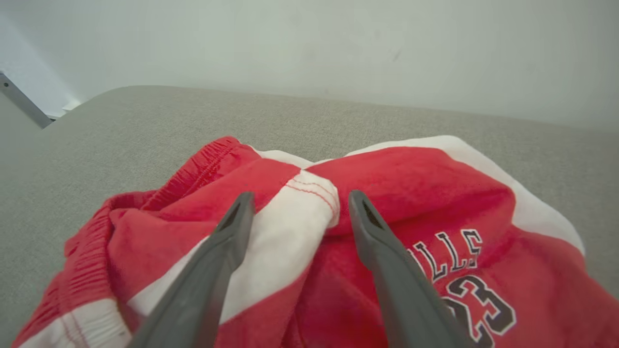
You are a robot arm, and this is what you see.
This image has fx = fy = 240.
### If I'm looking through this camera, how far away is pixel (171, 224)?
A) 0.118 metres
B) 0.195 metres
A)

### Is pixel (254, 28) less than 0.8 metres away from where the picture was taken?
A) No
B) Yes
B)

